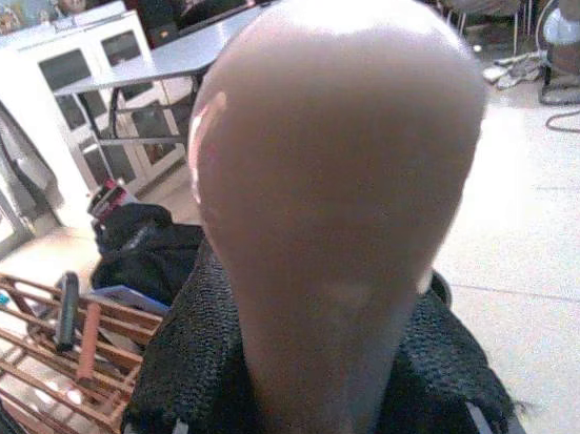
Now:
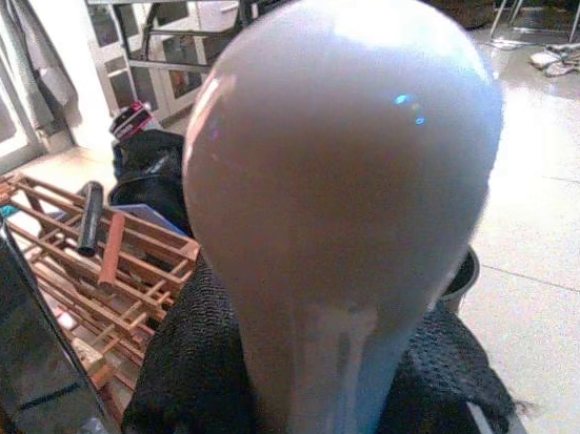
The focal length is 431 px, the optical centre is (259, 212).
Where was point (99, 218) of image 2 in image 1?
[76, 310]
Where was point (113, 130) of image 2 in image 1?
[90, 210]
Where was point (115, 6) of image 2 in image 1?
[79, 95]
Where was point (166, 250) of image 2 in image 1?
[142, 333]
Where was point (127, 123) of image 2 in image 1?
[104, 201]
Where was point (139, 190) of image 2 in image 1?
[118, 270]
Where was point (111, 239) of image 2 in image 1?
[87, 330]
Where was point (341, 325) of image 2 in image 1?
moved
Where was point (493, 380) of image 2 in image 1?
on the gripper
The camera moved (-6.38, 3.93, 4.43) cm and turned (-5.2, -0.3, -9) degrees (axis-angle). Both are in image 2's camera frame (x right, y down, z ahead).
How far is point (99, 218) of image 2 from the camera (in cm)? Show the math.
Match in image 1: (76, 310)
Lens distortion: small
With the camera's turn undone = (76, 310) rotated by (5.2, 0.3, 9) degrees = (71, 241)
Shift in x = 71 - 99 = -28 px
Pixels from centre = 71 - 259 = -188 px
Depth = (focal length * move right - pixels from centre * move ahead) / shift = (431 * (-6.38) - (-188) * 4.43) / (-28) = (-2749.78 - (-832.84)) / (-28) = -1916.94 / (-28) = 68.5 cm
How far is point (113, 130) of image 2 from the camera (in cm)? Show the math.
Match in image 1: (90, 210)
Lens distortion: small
With the camera's turn undone = (90, 210) rotated by (5.2, 0.3, 9) degrees = (97, 145)
Shift in x = 97 - 113 = -16 px
Pixels from centre = 97 - 259 = -162 px
Depth = (focal length * move right - pixels from centre * move ahead) / shift = (431 * (-6.38) - (-162) * 4.43) / (-16) = (-2749.78 - (-717.66)) / (-16) = -2032.12 / (-16) = 127.0 cm
